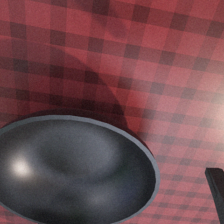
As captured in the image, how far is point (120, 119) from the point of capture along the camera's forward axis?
170 mm

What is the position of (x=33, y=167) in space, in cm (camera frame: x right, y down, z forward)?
(-6.2, 4.4, 19.4)

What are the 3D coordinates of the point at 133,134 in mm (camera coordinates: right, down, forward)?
(13, 13, 141)

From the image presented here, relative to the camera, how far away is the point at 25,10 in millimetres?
128

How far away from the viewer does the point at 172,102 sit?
0.160 meters

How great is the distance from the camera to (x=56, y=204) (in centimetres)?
20.5

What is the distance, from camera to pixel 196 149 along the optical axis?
186mm

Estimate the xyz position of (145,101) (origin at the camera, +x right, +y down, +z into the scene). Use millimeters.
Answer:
(23, -7, 160)

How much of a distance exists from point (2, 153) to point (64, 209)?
0.074m

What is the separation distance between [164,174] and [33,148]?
111 millimetres

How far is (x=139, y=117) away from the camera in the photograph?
16.9 cm

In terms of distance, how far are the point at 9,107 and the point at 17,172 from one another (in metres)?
0.055

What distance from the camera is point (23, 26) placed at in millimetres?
133

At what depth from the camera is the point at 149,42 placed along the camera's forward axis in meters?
0.136

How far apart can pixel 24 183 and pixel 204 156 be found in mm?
146

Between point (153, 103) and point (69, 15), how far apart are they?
3.00 inches

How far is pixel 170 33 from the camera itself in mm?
132
